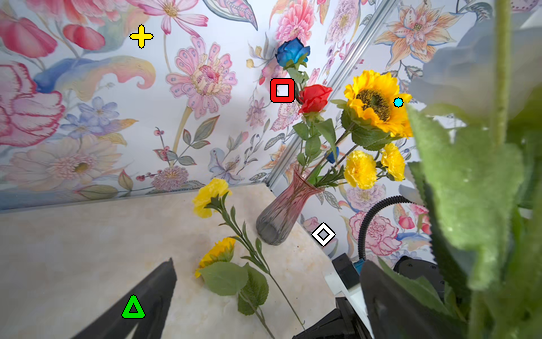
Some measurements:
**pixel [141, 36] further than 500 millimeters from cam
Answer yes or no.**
no

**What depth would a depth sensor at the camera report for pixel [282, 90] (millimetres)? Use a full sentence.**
The depth of pixel [282, 90] is 575 millimeters.

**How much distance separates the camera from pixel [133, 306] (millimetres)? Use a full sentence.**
By my estimate, pixel [133, 306] is 68 millimeters from the camera.

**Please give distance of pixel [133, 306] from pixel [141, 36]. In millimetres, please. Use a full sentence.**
A string stretched from pixel [133, 306] to pixel [141, 36] would measure 348 millimeters.

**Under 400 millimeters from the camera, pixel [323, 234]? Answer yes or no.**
no

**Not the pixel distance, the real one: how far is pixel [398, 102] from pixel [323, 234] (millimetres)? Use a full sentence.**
Taking depth into account, pixel [398, 102] and pixel [323, 234] are 612 millimeters apart.

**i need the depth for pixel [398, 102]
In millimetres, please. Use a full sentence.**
The distance between the camera and pixel [398, 102] comes out to 261 millimeters.

